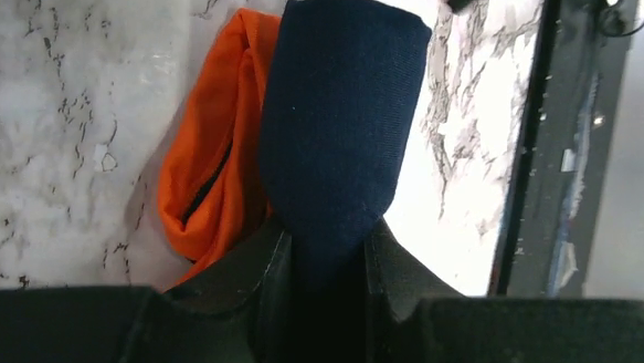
The navy fabric seen at [346, 70] is located 6.1 cm from the end effector's fingertips.
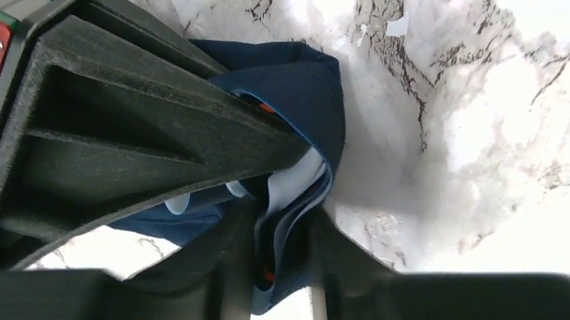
The navy fabric seen at [291, 77] is located 5.6 cm from the end effector's fingertips.
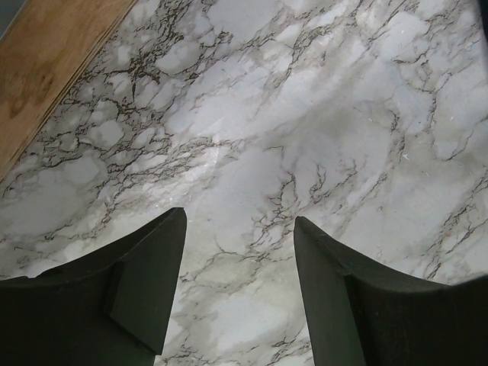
The wooden board seen at [51, 41] is located 22.9 cm from the end effector's fingertips.
